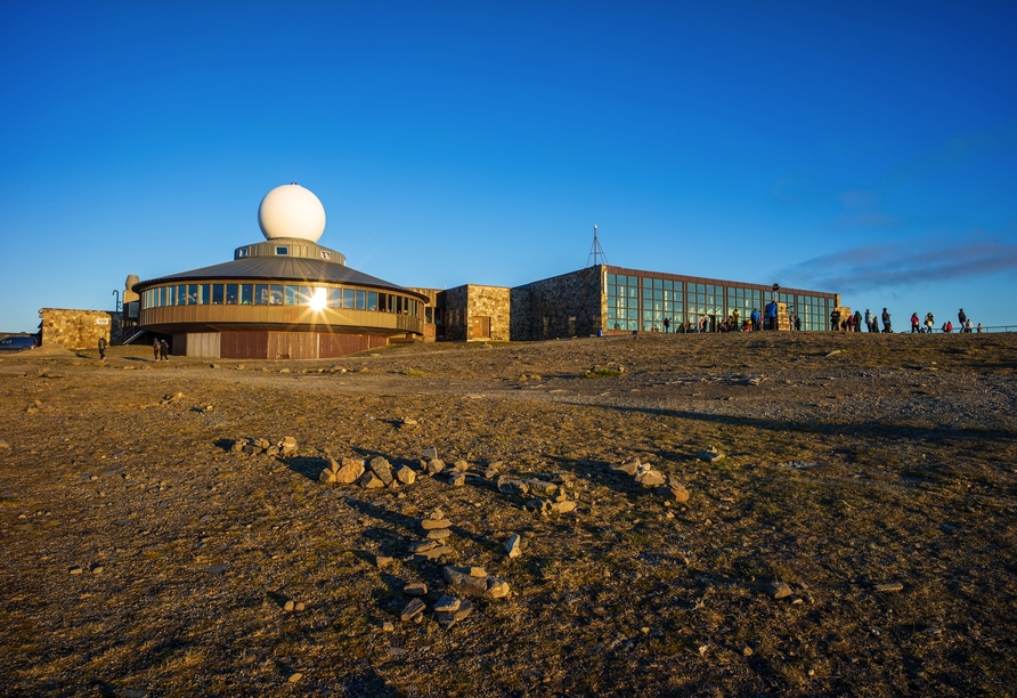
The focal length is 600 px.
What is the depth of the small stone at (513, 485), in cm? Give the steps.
Edge pixels: (497, 484), (528, 488)
True span ≈ 32.6 cm
Span in the image = sqrt((528 - 497)^2 + (488 - 484)^2) = 31 px
Distance from the camera = focal length * true span / span in the image = 600 * 32.6 / 31 = 631.0 cm
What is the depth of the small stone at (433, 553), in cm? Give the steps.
Edge pixels: (413, 559), (452, 549)
True span ≈ 31.1 cm
Span in the image = sqrt((452 - 413)^2 + (559 - 549)^2) = 40 px
Distance from the camera = focal length * true span / span in the image = 600 * 31.1 / 40 = 466.5 cm
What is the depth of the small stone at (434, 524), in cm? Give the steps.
Edge pixels: (420, 524), (452, 524)
True span ≈ 27.3 cm
Span in the image = 452 - 420 = 32 px
Distance from the camera = focal length * true span / span in the image = 600 * 27.3 / 32 = 511.9 cm
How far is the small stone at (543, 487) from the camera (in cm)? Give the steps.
Edge pixels: (526, 482), (556, 489)
True span ≈ 32.2 cm
Span in the image = sqrt((556 - 526)^2 + (489 - 482)^2) = 31 px
Distance from the camera = focal length * true span / span in the image = 600 * 32.2 / 31 = 623.2 cm
